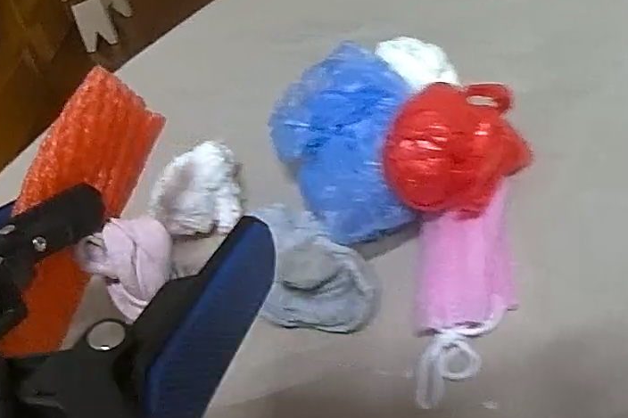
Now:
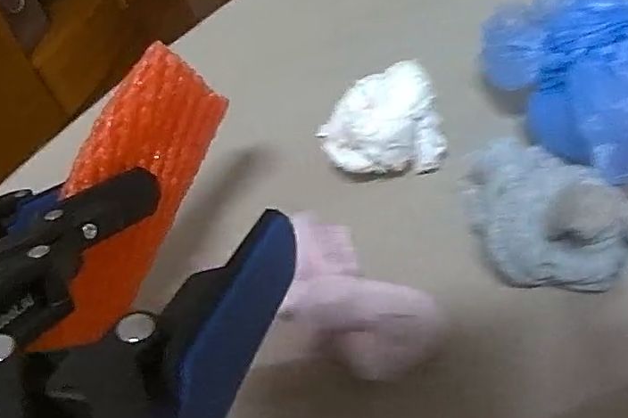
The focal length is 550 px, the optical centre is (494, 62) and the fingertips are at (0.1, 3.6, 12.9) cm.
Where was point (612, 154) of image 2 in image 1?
[339, 218]
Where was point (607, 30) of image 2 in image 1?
[354, 109]
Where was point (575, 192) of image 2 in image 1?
[295, 251]
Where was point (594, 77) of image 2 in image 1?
[339, 151]
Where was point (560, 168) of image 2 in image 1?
[308, 229]
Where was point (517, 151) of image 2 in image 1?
[282, 215]
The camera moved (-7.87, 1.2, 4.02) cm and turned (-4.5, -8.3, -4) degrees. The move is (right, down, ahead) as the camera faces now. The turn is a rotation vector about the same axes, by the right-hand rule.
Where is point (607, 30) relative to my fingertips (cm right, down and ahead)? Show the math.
Match in image 1: (354, 109)
Lens distortion: small
Corrected for the turn = (354, 109) rotated by (4.5, 8.3, 4) degrees = (435, 58)
Parallax in x = 435 - 607 = -172 px
Pixels from centre = 435 - 494 = -59 px
Depth = (focal length · move right - pixels from centre · move ahead) / parallax = (550 · (-7.87) - (-59) · 4.02) / (-172) = (-4328.5 - (-237.18)) / (-172) = -4091.32 / (-172) = 23.8 cm
Right of the camera = (x - centre x) · depth / focal length = (607 - 494) · 23.8 / 550 = 4.9 cm
Down from the camera = (y - centre y) · depth / focal length = (30 - 62) · 23.8 / 550 = -1.4 cm
From the fingertips = (right, down, depth) - fingertips = (4.9, -1.4, 23.8) - (0.1, 3.6, 12.9) = (4.8, -5.0, 10.9) cm
Between the fingers? no
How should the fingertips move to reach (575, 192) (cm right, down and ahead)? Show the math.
Match in image 1: (295, 251)
Lens distortion: too large to triangulate
Depth ≈ 17.2 cm
Right of the camera ≈ 2.6 cm
Down from the camera ≈ 4.2 cm
From the fingertips = (right, down, depth) - fingertips = (2.6, 4.2, 17.2) - (0.1, 3.6, 12.9) = (2.5, 0.6, 4.3) cm
Between the fingers? no
